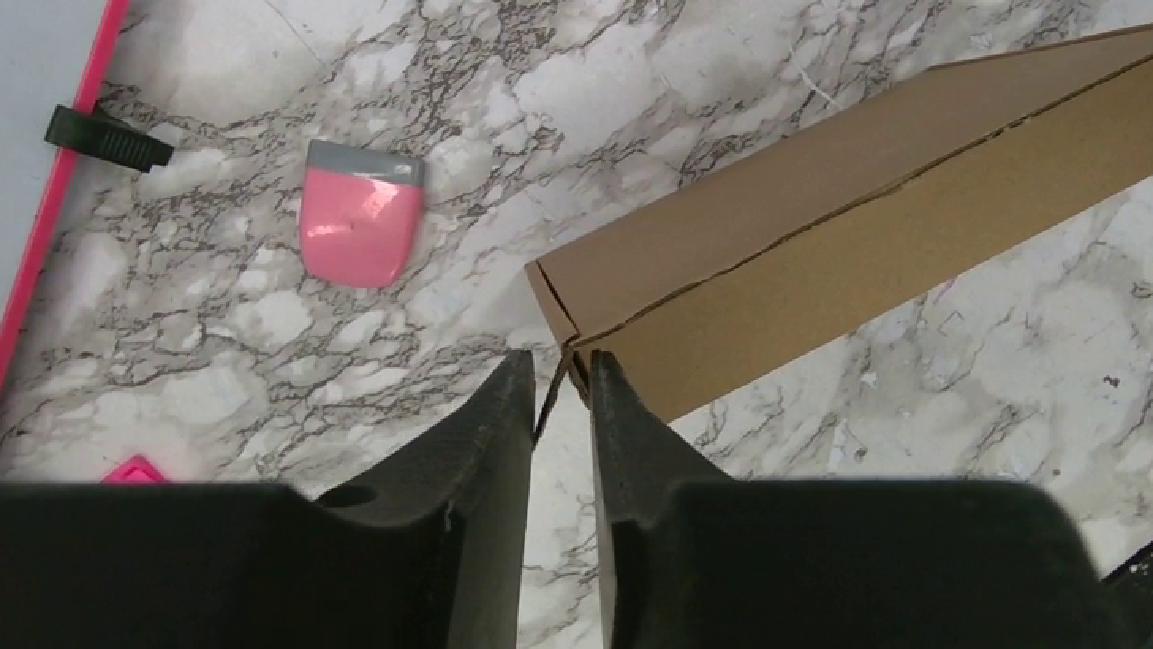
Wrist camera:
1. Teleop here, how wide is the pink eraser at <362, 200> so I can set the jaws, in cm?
Close to 4.2 cm.
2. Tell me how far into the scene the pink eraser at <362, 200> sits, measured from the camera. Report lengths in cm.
Depth: 25.5 cm.
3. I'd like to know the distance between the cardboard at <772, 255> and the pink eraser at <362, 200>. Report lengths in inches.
I get 6.3 in.
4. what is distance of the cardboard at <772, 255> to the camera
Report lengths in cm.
16.5 cm, roughly.
